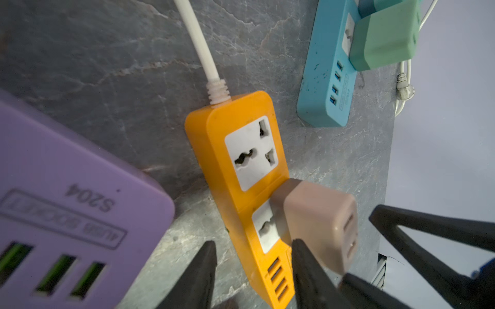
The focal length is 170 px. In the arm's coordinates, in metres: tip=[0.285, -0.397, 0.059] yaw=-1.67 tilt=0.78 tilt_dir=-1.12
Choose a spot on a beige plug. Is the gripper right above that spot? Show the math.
Beige plug: at (315, 211)
Where the gripper would land: (210, 222)
Offset right in the image ≈ 0.027 m
Offset up in the image ≈ 0.021 m
Image right, in the arm's axes = (cos(yaw), sin(yaw)) = (cos(-1.67), sin(-1.67)) = (-0.099, -0.995)
Image up, in the arm's axes = (-sin(yaw), cos(yaw)) = (0.995, -0.099)
Move = offset right × image right + offset up × image up = 0.027 × (-0.099, -0.995) + 0.021 × (0.995, -0.099) = (0.018, -0.029) m
Goal = tip + move = (0.285, -0.397) + (0.018, -0.029) = (0.303, -0.426) m
Length of the move = √(0.018² + (-0.029)²) = 0.034 m
Lined up (within 0.02 m)? 0.034 ≥ 0.02, so no
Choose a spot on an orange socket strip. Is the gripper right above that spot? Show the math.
Orange socket strip: at (214, 121)
Where the gripper would land: (210, 222)
Offset right in the image ≈ -0.014 m, ignoring height (the point only appears right of the landing spot because of the viewpoint)
Offset up in the image ≈ 0.065 m
Image right, in the arm's axes = (cos(yaw), sin(yaw)) = (cos(-1.67), sin(-1.67)) = (-0.099, -0.995)
Image up, in the arm's axes = (-sin(yaw), cos(yaw)) = (0.995, -0.099)
Move = offset right × image right + offset up × image up = -0.014 × (-0.099, -0.995) + 0.065 × (0.995, -0.099) = (0.066, 0.007) m
Goal = tip + move = (0.285, -0.397) + (0.066, 0.007) = (0.351, -0.390) m
Length of the move = √(0.066² + 0.007²) = 0.066 m
Lined up (within 0.02 m)? 0.066 ≥ 0.02, so no
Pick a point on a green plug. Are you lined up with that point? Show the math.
Green plug: at (385, 32)
Where the gripper would land: (210, 222)
Offset right in the image ≈ 0.132 m
Offset up in the image ≈ 0.140 m
Image right, in the arm's axes = (cos(yaw), sin(yaw)) = (cos(-1.67), sin(-1.67)) = (-0.099, -0.995)
Image up, in the arm's axes = (-sin(yaw), cos(yaw)) = (0.995, -0.099)
Move = offset right × image right + offset up × image up = 0.132 × (-0.099, -0.995) + 0.140 × (0.995, -0.099) = (0.126, -0.145) m
Goal = tip + move = (0.285, -0.397) + (0.126, -0.145) = (0.411, -0.542) m
Length of the move = √(0.126² + (-0.145)²) = 0.192 m
Lined up (within 0.02 m)? 0.192 ≥ 0.02, so no
